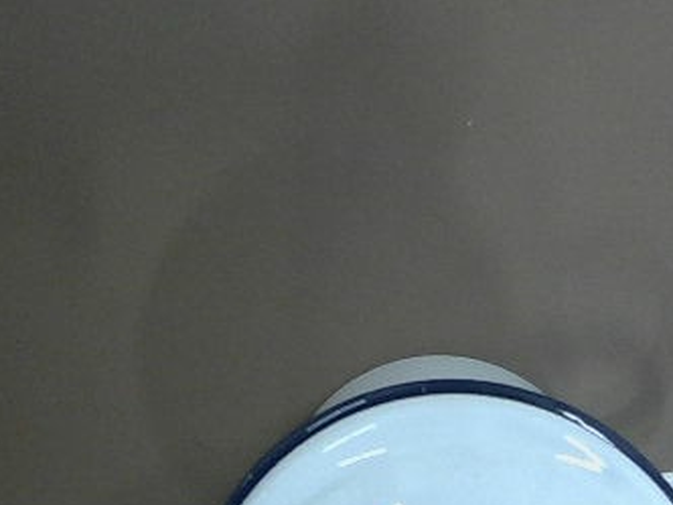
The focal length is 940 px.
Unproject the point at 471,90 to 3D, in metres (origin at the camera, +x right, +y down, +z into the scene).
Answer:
(0.042, -0.050, 0.289)

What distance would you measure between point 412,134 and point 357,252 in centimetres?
4.0

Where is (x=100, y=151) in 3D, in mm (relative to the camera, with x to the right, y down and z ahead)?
(-74, -32, 299)

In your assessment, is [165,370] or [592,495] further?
[165,370]

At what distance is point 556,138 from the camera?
0.942 feet

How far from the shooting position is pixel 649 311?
0.937 feet

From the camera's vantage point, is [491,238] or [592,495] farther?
[491,238]

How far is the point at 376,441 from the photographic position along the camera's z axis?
0.579 feet

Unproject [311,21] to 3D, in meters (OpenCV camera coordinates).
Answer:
(-0.008, -0.072, 0.293)

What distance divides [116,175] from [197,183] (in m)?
0.026

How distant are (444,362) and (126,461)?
0.343 feet

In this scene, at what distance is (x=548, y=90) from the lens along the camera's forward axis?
0.287 meters

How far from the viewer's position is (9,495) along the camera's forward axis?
302 mm

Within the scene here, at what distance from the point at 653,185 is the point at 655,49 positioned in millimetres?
42

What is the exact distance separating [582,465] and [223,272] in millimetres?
150

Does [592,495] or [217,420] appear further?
[217,420]

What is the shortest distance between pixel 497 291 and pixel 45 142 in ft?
0.490

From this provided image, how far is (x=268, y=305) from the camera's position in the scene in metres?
0.295

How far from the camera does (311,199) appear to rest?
294 millimetres

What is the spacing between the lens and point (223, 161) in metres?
0.296

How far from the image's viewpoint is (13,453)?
0.302 m
